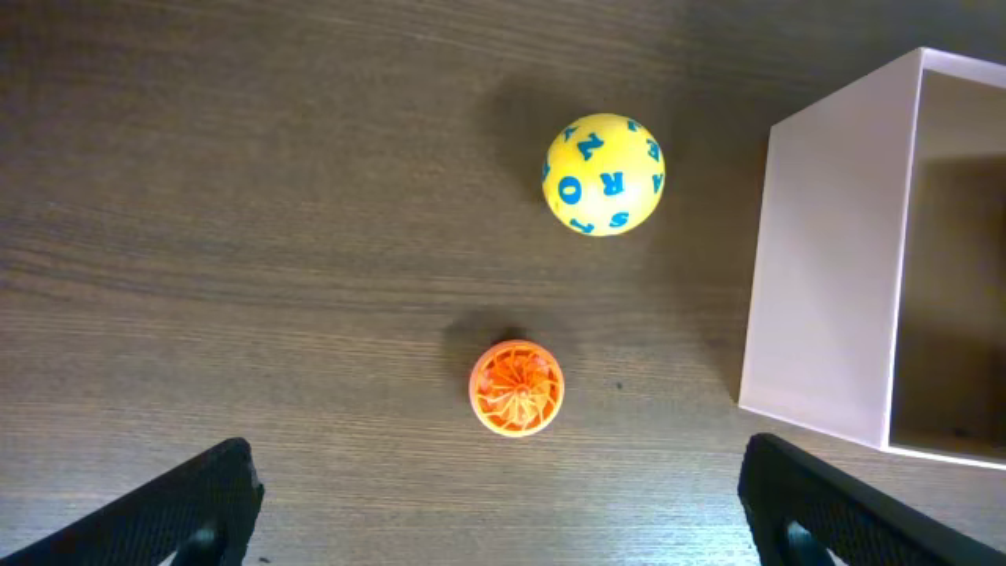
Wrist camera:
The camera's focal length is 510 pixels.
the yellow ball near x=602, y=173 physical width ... 6.2cm
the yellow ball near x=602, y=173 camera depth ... 25.2cm
